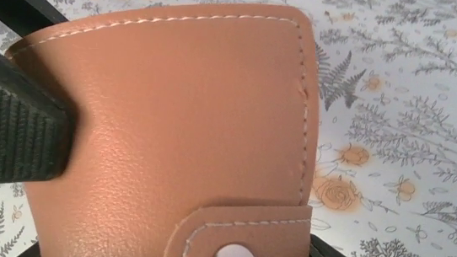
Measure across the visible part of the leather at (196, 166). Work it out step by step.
True size ≈ 5.1 cm
Edge pixels: (64, 171), (314, 162)
Size in the image = √((314 - 64)² + (171 - 162)²) = 250 px
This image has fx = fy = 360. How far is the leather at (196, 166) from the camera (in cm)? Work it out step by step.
Distance from the camera = focal length · true size / size in the image = 360 · 5.1 / 250 = 7.3 cm
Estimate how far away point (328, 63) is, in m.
0.366
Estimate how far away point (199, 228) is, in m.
0.065
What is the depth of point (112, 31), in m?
0.069
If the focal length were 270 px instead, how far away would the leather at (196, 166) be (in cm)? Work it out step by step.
Distance from the camera = focal length · true size / size in the image = 270 · 5.1 / 250 = 5.5 cm
